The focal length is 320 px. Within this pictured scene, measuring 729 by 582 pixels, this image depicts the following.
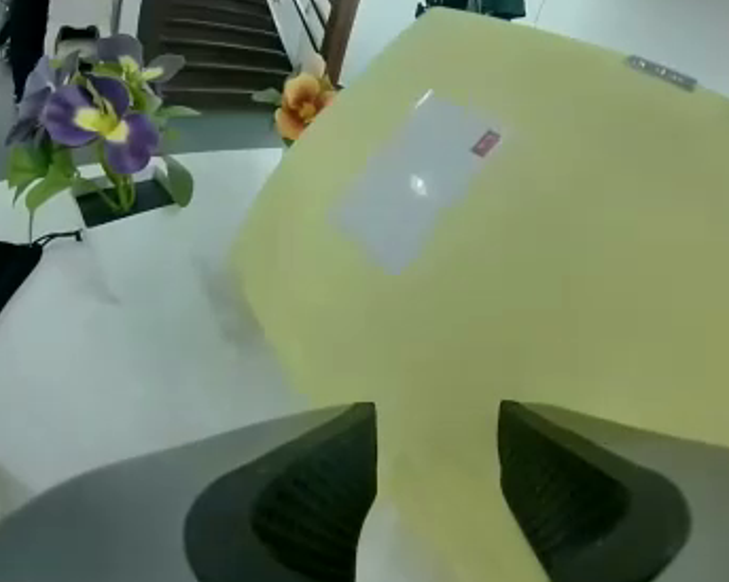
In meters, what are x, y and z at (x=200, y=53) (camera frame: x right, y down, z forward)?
(-1.342, -1.718, 2.002)

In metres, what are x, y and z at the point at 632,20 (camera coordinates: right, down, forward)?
(1.944, -2.058, 1.347)

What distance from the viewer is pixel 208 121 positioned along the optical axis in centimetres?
184.6

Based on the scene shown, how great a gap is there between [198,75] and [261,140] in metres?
0.871

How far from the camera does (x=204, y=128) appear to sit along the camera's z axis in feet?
5.833

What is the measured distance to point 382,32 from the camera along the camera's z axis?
303.9 cm

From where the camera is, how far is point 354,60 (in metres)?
3.474

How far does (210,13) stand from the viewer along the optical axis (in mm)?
2114

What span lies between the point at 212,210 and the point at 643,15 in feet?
10.112

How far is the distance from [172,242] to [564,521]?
32.3 centimetres

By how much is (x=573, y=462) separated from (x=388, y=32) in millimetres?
4180

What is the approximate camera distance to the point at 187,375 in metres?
0.194

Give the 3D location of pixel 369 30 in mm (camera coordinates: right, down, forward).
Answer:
(-82, -3109, 3148)

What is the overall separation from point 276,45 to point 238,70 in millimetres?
580

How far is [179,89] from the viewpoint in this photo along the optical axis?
186.2 centimetres

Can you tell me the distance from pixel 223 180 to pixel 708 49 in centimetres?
306.4

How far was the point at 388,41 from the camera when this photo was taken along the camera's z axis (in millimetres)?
3032

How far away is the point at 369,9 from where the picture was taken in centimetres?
303.4
